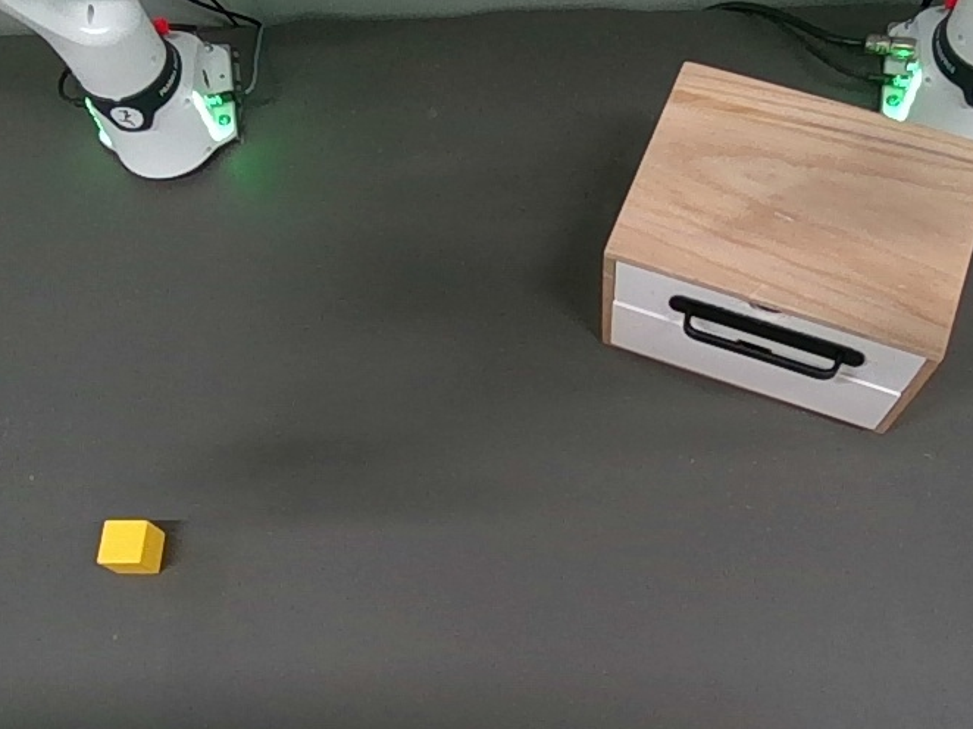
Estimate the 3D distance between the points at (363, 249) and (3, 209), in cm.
48.7
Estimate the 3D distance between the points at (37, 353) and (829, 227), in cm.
94.2
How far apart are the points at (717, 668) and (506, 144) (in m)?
0.71
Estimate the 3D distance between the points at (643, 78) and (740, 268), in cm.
46.4
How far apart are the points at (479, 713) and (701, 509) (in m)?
0.33
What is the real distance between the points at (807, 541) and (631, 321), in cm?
31.3
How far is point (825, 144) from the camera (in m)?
0.99
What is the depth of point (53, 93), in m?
1.31
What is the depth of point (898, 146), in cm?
98.4
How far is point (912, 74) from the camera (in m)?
1.19
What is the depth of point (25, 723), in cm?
102.0
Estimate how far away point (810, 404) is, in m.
1.08
